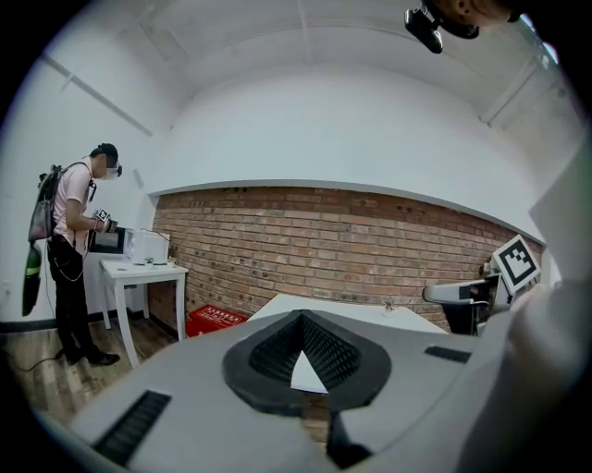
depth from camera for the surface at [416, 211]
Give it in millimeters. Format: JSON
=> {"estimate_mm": 748}
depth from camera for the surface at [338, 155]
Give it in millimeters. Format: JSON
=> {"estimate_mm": 734}
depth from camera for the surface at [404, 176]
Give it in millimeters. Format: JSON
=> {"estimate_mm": 655}
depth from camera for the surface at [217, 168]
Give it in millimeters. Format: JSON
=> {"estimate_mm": 877}
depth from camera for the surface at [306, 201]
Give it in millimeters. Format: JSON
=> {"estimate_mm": 877}
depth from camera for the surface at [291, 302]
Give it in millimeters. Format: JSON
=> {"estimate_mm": 704}
